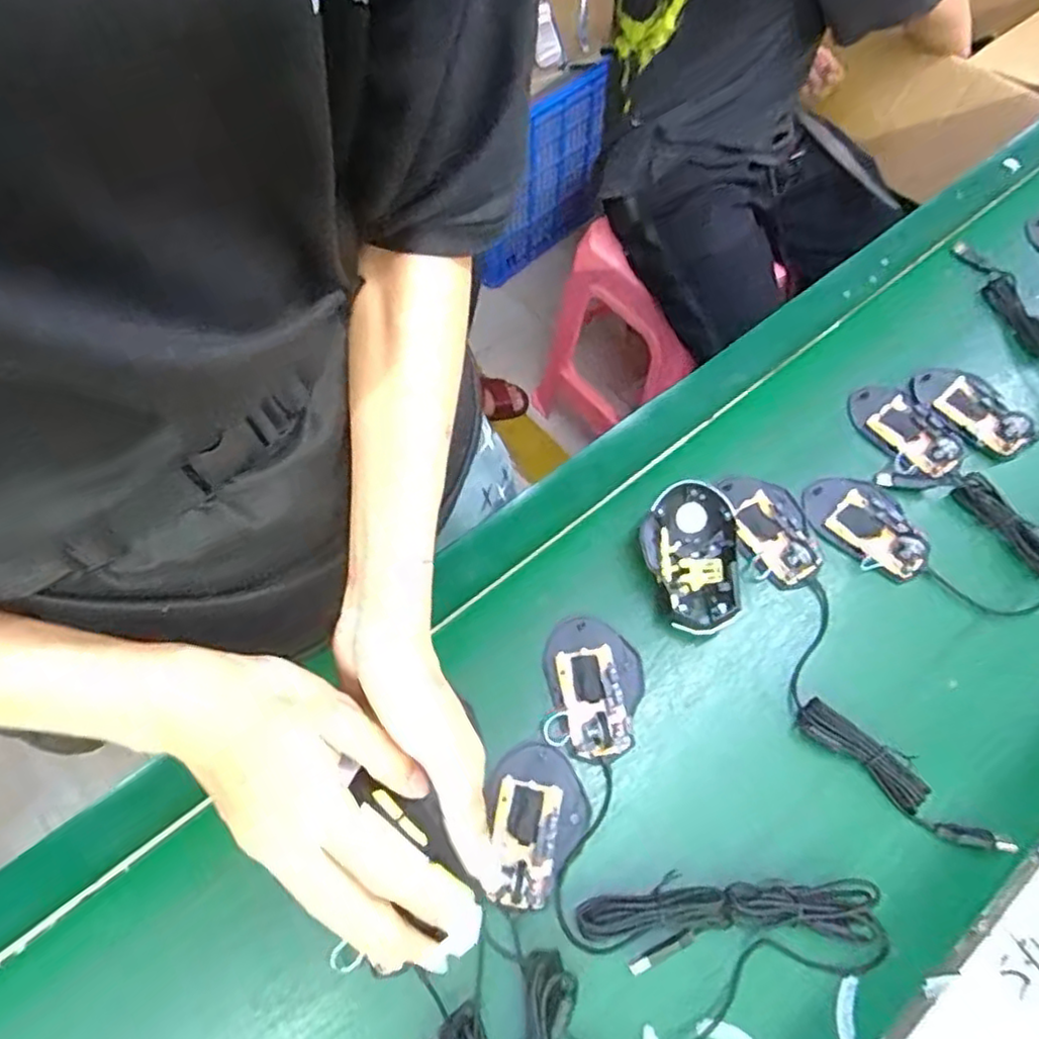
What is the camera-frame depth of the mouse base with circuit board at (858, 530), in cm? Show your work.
Opposite edges: (810, 485), (928, 570)
Physical size parallel to the image plane ≈ 12.5 cm
Size in the image = √((928 - 810)² + (570 - 485)²) = 145 px
Focal length ≈ 680 px
Depth = focal length × physical size / size in the image = 680 × 12.5 / 145 = 58.6 cm
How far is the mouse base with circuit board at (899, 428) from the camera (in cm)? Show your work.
Opposite edges: (854, 392), (948, 476)
Physical size parallel to the image plane ≈ 11.6 cm
Size in the image = √((948 - 854)² + (476 - 392)²) = 126 px
Depth = focal length × physical size / size in the image = 680 × 11.6 / 126 = 62.6 cm
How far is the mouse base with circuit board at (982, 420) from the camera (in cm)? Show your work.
Opposite edges: (926, 371), (1026, 449)
Physical size parallel to the image plane ≈ 11.8 cm
Size in the image = √((1026 - 926)² + (449 - 371)²) = 127 px
Depth = focal length × physical size / size in the image = 680 × 11.8 / 127 = 63.2 cm
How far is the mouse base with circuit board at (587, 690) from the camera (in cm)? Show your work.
Opposite edges: (593, 618), (594, 765)
Physical size parallel to the image plane ≈ 11.4 cm
Size in the image = √((594 - 593)² + (765 - 618)²) = 147 px
Depth = focal length × physical size / size in the image = 680 × 11.4 / 147 = 52.7 cm
